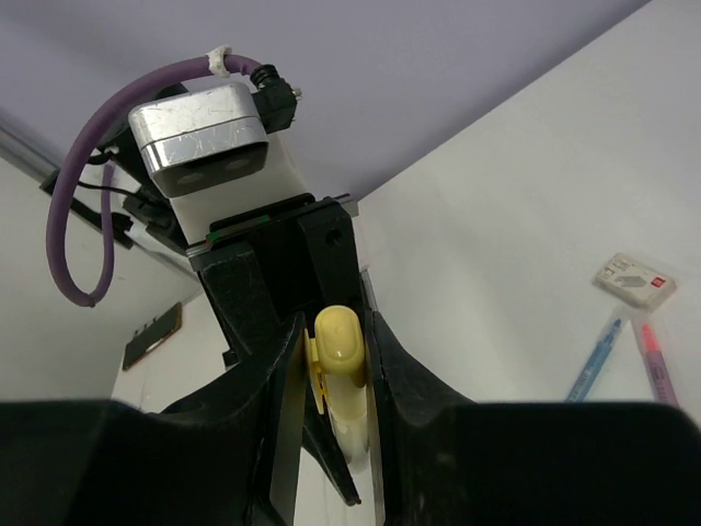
Q1. I'd like the distance from the camera to the pink pen at pixel column 655, row 364. Tell me briefly.
A1. Depth: 33.1 centimeters.

Q2. Compare the depth of the point at column 30, row 66 and the blue pen at pixel column 597, row 357; which is closer to the camera? Tell me briefly.
A2. The blue pen at pixel column 597, row 357 is closest.

Q3. Compute the depth of the small white eraser at pixel column 633, row 277 in camera coordinates. Tell me briefly.
A3. Maybe 37.0 centimeters.

Q4. What's the depth to the point at column 411, row 179? Tell me briefly.
A4. 65.2 centimeters.

